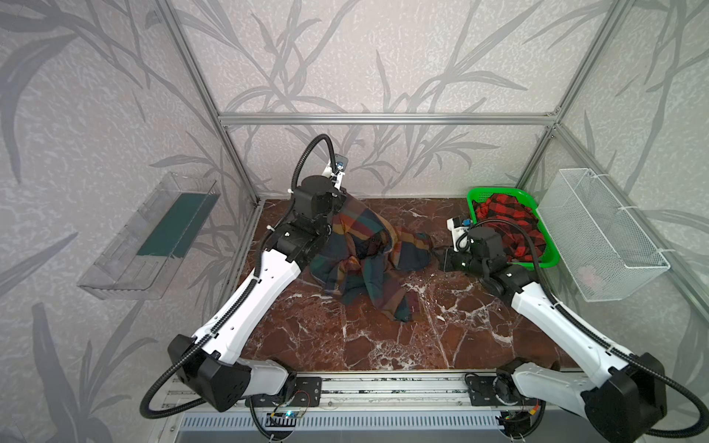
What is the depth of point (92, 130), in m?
0.561
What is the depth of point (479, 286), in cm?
97.5
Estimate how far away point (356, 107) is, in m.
0.962
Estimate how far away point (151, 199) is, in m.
0.702
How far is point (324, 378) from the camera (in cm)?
79.2
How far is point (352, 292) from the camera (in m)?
0.934
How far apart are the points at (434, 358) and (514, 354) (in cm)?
24.6
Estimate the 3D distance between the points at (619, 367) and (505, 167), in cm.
92.0
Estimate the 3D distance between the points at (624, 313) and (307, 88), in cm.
115.7
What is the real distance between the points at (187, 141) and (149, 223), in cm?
29.5
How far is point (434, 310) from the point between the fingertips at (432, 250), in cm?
23.7
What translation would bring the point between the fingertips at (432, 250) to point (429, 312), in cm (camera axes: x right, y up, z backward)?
1.3, -21.8, -10.2
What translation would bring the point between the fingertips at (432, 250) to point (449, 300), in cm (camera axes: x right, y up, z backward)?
8.8, -18.7, -13.4
